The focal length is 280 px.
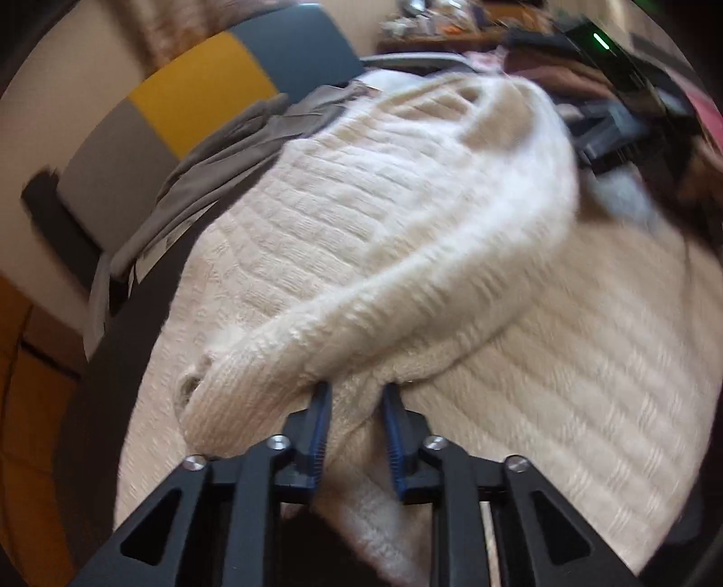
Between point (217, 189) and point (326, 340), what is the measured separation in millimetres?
630

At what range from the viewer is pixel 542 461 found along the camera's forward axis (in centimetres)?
8.7

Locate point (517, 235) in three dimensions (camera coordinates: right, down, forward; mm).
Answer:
(79, -38, 116)

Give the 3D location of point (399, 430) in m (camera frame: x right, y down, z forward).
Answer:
(0.014, 0.039, 0.085)

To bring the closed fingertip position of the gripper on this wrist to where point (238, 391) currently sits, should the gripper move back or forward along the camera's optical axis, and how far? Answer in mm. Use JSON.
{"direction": "back", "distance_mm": 24}

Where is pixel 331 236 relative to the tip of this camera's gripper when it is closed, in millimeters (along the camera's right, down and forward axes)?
(-17, -89, 59)

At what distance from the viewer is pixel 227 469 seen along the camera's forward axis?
0.066 m

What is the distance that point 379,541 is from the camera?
3.74 inches

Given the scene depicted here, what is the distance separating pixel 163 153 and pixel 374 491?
950 mm

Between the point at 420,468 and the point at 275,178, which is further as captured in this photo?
the point at 275,178

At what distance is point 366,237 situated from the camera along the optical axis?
0.575 ft

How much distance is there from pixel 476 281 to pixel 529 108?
0.197 metres

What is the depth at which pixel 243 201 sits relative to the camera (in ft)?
0.864

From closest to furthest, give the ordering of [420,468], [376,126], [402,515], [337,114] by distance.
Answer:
[420,468]
[402,515]
[376,126]
[337,114]

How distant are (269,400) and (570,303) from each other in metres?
0.155

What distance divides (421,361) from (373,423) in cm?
3.5

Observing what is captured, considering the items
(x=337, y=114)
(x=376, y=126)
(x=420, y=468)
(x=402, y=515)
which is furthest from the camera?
(x=337, y=114)

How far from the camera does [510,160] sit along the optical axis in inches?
6.32

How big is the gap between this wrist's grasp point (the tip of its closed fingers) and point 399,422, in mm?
44

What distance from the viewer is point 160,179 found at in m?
0.619

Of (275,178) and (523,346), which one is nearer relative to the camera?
(523,346)

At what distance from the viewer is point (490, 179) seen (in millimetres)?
159

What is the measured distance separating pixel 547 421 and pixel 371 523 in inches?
3.63

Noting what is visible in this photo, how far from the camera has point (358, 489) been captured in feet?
0.362

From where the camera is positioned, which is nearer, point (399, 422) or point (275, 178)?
point (399, 422)

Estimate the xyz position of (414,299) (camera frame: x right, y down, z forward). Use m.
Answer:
(0.024, -0.006, 0.112)

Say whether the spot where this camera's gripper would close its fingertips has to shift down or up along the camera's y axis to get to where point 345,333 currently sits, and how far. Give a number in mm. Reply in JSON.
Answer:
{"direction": "up", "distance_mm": 27}
